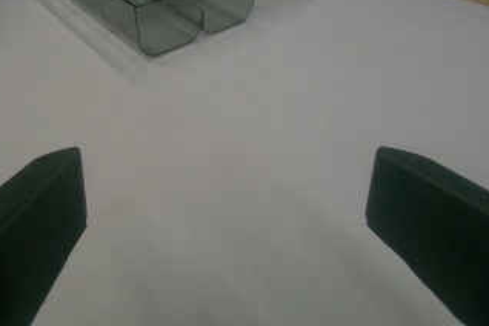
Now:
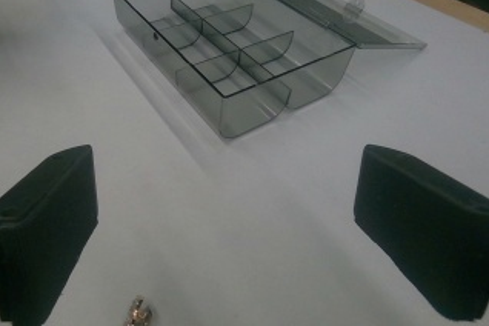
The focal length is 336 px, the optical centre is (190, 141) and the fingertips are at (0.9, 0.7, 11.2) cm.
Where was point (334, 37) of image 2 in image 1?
out of view
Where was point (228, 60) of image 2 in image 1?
out of view
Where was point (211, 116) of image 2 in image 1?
[133, 38]
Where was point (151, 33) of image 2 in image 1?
out of view
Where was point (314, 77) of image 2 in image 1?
[225, 8]
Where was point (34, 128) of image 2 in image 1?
out of view
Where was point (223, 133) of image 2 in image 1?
[145, 50]
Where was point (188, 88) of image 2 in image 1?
[117, 25]
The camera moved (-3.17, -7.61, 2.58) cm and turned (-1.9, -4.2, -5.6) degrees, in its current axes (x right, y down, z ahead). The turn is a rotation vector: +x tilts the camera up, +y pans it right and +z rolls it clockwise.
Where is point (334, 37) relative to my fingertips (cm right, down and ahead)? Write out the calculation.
Same point in image 1: out of view, so can't triangulate
Depth ≈ 26.3 cm
Right of the camera = (x - centre x) · depth / focal length = (334 - 190) · 26.3 / 336 = 11.3 cm
Down from the camera = (y - centre y) · depth / focal length = (37 - 141) · 26.3 / 336 = -8.1 cm
From the fingertips = (right, down, depth) - fingertips = (11.3, -8.1, 26.3) - (0.9, 0.7, 11.2) = (10.4, -8.8, 15.1) cm
Between the fingers? no
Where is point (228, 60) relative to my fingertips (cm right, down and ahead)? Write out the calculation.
Same point in image 1: out of view, so can't triangulate
Depth ≈ 27.6 cm
Right of the camera = (x - centre x) · depth / focal length = (228 - 190) · 27.6 / 336 = 3.1 cm
Down from the camera = (y - centre y) · depth / focal length = (60 - 141) · 27.6 / 336 = -6.7 cm
From the fingertips = (right, down, depth) - fingertips = (3.1, -6.7, 27.6) - (0.9, 0.7, 11.2) = (2.2, -7.4, 16.4) cm
Between the fingers? no
